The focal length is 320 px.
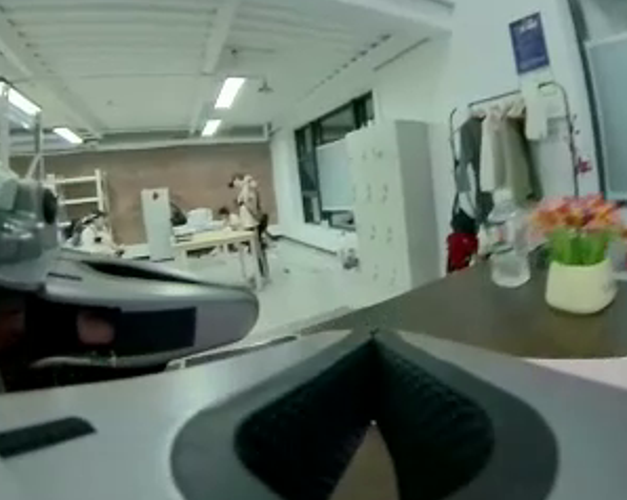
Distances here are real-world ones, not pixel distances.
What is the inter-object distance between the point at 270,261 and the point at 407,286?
122.42 inches

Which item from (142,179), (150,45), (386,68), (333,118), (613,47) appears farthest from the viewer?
(142,179)

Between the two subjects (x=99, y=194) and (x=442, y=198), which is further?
(x=99, y=194)

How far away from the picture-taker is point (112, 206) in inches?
246.04

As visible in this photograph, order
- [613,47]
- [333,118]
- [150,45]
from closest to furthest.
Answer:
[613,47] → [150,45] → [333,118]

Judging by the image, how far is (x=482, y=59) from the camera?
2.076m

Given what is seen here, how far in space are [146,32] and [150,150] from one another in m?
4.310

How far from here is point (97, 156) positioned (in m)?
5.963

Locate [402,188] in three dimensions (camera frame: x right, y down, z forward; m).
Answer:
(0.839, -0.574, 2.861)

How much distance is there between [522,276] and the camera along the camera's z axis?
56.1 centimetres

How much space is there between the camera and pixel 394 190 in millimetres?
2946

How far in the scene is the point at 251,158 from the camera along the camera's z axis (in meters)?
7.036

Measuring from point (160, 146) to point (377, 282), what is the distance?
5417mm

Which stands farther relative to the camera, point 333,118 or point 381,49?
point 333,118

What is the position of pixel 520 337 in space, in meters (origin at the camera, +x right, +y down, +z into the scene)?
(0.285, 0.137, 0.395)

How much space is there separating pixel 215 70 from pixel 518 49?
3288 millimetres

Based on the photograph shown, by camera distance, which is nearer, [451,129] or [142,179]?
[451,129]

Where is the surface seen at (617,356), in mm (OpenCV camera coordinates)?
(356, 153, 283)

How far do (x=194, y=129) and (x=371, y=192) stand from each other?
14.715 feet

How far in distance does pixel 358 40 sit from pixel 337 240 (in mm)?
3079

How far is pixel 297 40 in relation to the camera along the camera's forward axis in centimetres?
298.8

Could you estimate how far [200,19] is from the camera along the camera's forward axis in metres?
2.346

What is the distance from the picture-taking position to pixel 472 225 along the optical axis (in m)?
2.387
